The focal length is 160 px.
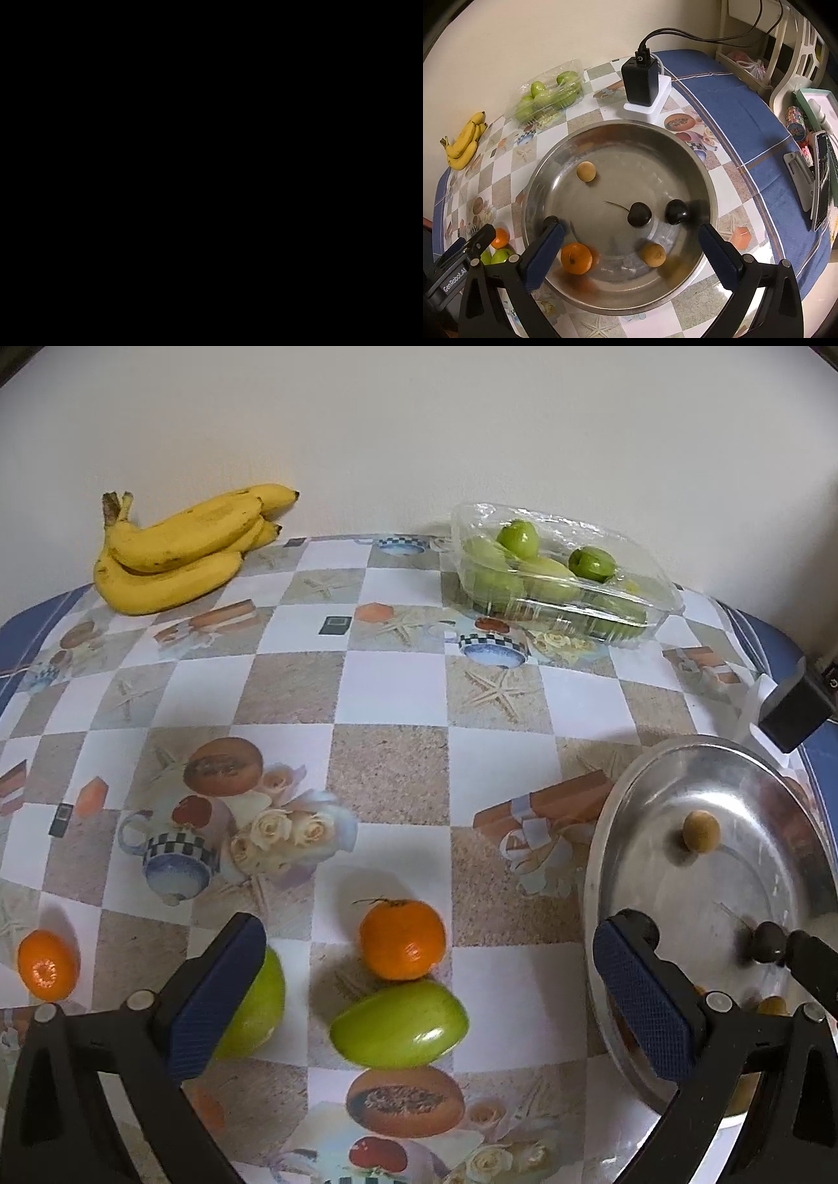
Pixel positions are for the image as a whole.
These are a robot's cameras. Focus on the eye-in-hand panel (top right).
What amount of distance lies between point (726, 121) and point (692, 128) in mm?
74

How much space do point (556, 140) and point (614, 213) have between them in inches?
6.49

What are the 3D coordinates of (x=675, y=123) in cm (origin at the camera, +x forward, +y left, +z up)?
(23.5, -7.2, 8.9)

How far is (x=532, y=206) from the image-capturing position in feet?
0.60

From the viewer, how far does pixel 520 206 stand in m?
0.21

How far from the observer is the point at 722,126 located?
22.1cm

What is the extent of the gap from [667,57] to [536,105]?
1.157ft

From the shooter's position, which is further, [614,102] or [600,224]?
[614,102]

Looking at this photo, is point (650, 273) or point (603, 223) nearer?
point (650, 273)

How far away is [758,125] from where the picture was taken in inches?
8.43

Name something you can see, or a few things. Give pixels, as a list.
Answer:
- steel bowl [705, 166]

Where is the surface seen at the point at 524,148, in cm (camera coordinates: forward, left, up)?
(25.7, 20.4, 5.9)

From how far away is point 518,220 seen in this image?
202 mm

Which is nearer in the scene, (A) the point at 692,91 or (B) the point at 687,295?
(B) the point at 687,295

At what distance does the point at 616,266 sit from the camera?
0.541ft

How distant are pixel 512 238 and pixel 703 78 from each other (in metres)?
0.49

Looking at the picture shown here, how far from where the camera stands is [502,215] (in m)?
0.21

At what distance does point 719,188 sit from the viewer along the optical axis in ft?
0.60
